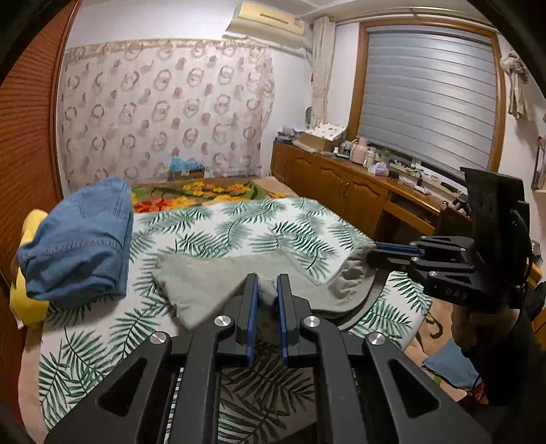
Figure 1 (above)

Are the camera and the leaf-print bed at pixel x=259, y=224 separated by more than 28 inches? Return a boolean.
False
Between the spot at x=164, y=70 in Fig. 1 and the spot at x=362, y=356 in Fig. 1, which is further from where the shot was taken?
The spot at x=164, y=70 in Fig. 1.
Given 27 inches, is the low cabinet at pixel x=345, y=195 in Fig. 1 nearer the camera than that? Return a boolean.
False
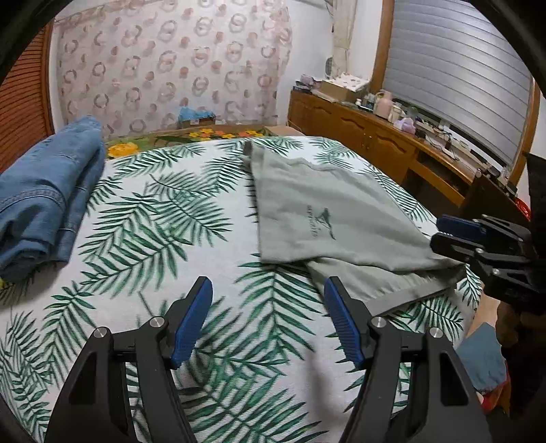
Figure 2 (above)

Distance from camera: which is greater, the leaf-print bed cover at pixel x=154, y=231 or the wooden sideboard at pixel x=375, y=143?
The wooden sideboard.
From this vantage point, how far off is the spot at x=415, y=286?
~6.6 inches.
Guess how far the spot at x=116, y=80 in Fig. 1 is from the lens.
~45.7 inches.
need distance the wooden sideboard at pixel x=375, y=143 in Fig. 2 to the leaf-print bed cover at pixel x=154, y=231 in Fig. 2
~58.9 inches.
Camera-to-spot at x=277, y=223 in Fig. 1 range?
~18.8 inches.
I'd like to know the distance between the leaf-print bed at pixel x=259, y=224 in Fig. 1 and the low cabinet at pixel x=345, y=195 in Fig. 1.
~52.1 inches.
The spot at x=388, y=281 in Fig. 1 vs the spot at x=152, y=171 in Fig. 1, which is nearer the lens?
The spot at x=388, y=281 in Fig. 1.
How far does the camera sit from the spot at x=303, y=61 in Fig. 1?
~70.9 inches.
